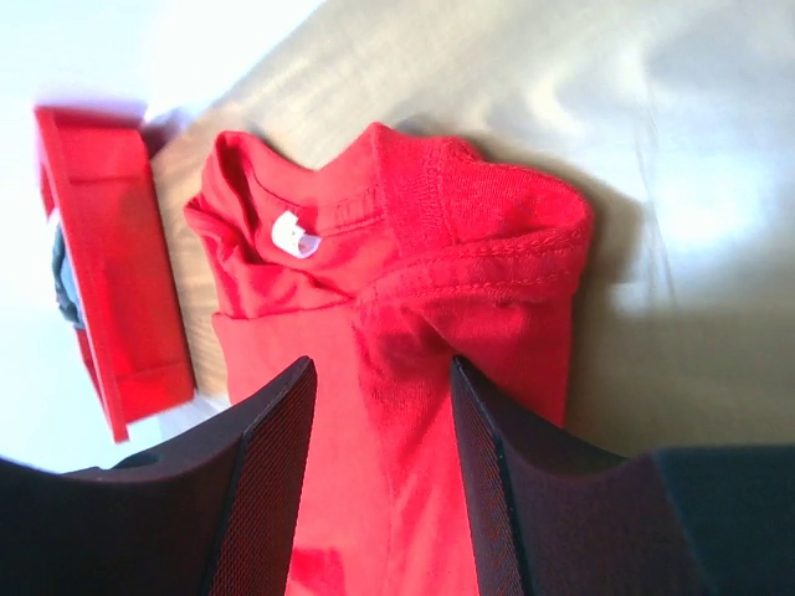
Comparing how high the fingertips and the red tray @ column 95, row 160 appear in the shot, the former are lower.
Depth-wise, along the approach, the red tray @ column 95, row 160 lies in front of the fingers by 27.9 cm.
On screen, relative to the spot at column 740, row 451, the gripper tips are higher.
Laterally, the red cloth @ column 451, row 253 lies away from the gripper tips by 1.9 cm to the right.
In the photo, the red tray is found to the left of the gripper.
